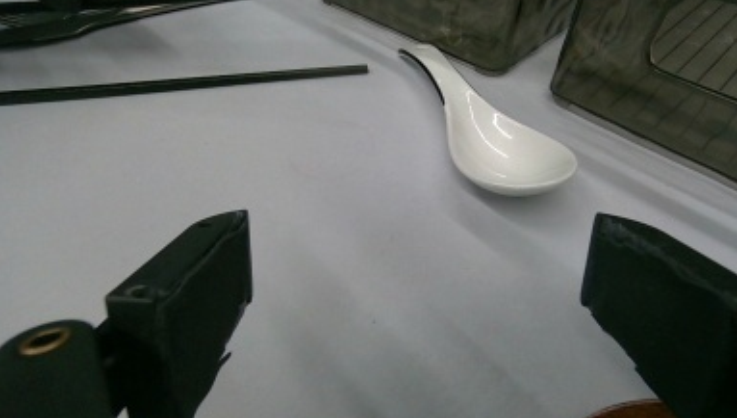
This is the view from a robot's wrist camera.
In the actual world, point (20, 87) is how far from point (95, 270)?
15.8 cm

Is point (10, 6) more in the foreground than point (95, 270)? Write 1 for yes and 0 for no.
0

hey which is further back, point (557, 370) or point (626, 180)
point (626, 180)

What's the depth of point (360, 130) in this frame?
19.5 cm

Any idea how far point (626, 180) is from point (557, 370)?
8.9 cm

Estimate how far from the lens point (276, 268) is.
14.9 cm

Say the depth of point (20, 87).
23.7 cm

Find the real distance, not the image one, between point (10, 6) and point (276, 268).
25.8 cm

